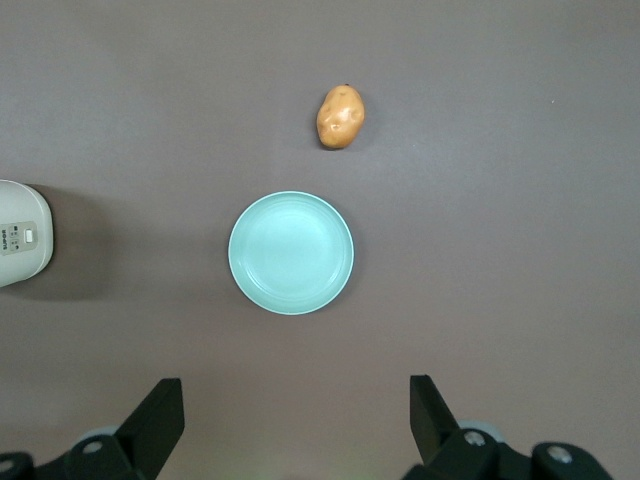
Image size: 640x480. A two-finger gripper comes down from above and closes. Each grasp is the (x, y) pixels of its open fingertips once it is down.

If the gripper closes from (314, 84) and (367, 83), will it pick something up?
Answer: No

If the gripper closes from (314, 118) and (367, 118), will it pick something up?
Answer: Yes

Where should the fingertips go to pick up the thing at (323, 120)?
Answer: [[315, 105], [365, 131]]

